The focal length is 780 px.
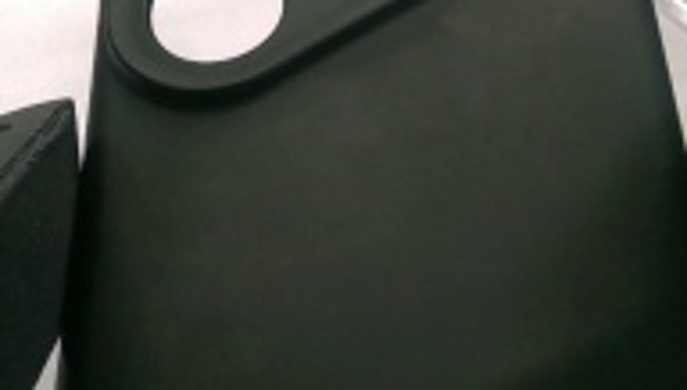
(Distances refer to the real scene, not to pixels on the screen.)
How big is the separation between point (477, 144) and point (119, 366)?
0.049 meters

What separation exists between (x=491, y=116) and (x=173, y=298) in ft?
0.143

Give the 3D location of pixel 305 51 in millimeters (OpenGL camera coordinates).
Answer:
(-5, 18, -97)

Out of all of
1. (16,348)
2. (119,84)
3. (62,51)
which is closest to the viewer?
(16,348)

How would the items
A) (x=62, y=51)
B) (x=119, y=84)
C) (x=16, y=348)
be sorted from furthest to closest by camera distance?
(x=62, y=51), (x=119, y=84), (x=16, y=348)

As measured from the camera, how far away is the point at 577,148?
9.4 cm

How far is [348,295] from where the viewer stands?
0.089m

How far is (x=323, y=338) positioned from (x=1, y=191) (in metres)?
0.038

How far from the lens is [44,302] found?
0.085 meters

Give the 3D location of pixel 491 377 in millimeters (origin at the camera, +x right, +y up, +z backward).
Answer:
(16, -19, -86)

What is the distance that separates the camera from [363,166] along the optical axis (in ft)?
0.308

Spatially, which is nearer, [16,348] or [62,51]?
[16,348]

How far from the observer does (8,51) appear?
206 mm

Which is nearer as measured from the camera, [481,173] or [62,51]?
[481,173]

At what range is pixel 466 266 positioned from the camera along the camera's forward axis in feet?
0.295

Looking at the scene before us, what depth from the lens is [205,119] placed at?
0.096 meters

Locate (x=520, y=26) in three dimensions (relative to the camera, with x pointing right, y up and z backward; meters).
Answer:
(0.022, 0.022, -0.099)

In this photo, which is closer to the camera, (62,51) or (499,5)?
(499,5)

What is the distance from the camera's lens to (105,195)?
0.094 m

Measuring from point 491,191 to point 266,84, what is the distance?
3.1 cm

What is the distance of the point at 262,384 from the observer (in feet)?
0.283

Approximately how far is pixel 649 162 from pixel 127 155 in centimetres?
6.3
